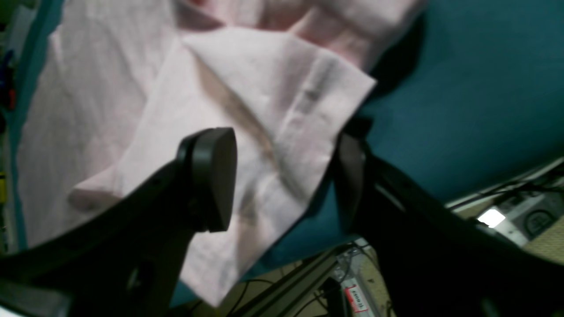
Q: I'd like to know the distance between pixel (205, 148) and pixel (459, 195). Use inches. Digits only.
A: 4.4
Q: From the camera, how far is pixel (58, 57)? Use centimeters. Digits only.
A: 33.2
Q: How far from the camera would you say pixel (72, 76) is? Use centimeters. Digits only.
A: 30.6
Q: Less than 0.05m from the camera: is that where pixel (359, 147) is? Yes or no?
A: No
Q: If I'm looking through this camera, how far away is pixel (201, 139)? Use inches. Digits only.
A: 3.4
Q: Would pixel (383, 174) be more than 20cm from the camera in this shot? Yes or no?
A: No
